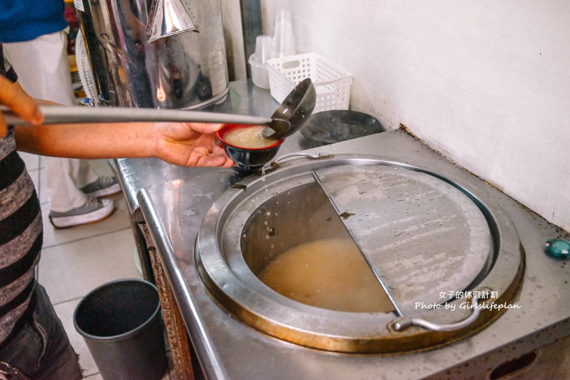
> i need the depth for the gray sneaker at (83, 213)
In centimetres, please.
I'd estimate 211.6 centimetres.
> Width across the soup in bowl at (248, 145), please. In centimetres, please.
roughly 11.8 centimetres
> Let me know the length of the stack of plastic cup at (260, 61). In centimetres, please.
It measures roughly 14.2 centimetres.
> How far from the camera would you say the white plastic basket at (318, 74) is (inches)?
Around 59.2 inches.
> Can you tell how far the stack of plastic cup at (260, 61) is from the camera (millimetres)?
Its depth is about 1587 millimetres.
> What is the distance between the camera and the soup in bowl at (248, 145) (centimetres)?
It's about 110.6 centimetres away.
